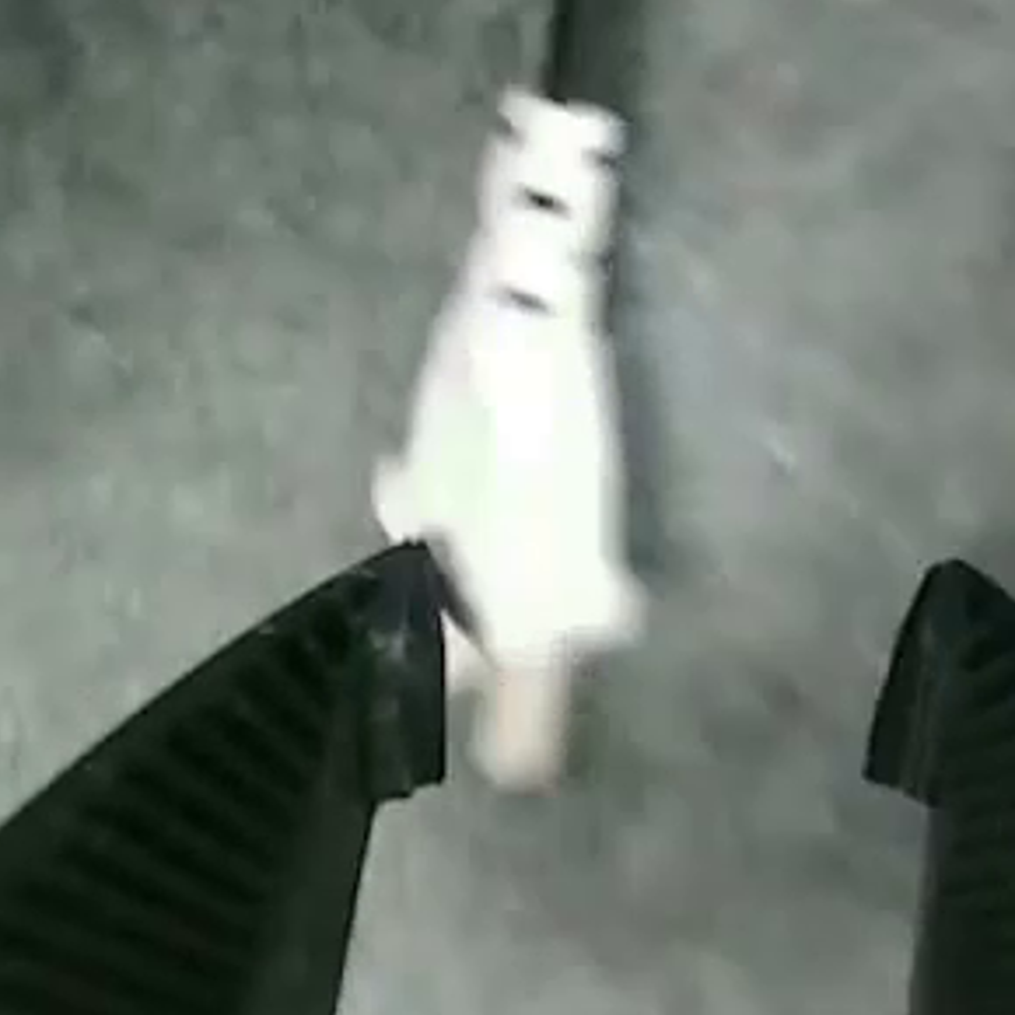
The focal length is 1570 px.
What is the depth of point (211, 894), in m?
0.091
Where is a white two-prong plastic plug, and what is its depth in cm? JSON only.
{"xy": [502, 481], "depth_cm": 12.5}
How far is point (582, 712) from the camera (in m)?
0.141
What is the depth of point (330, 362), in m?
0.127
